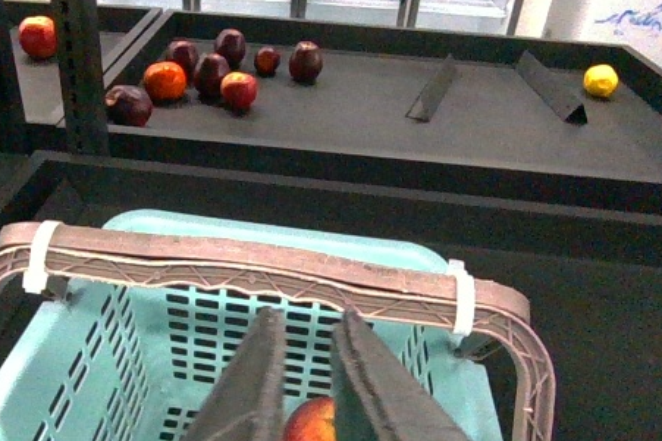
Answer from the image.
<question>Suppose a robot must pull the handle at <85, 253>, not push it, so it lines up with the image centre. Which side of the handle should the gripper hold, left or right?
A: right
B: left</question>
<answer>A</answer>
<question>Turning the picture 90 degrees anticlockwise into portrait, which half would hold the handle, the top or bottom?
A: top
B: bottom</question>
<answer>B</answer>
<question>A robot ignoring depth compares the image sizes of the handle and the red apple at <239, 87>. Would it overestimate or underestimate the true size of the handle relative to the red apple?
A: overestimate
B: underestimate</question>
<answer>A</answer>
<question>With two side-by-side cameras at this spot, which would have the bigger pixel offset between views: the handle or the red apple?
A: the red apple
B: the handle</question>
<answer>B</answer>
<question>Would rotating the camera to the left push the basket at <109, 377> further from the centre of view?
A: no
B: yes</question>
<answer>A</answer>
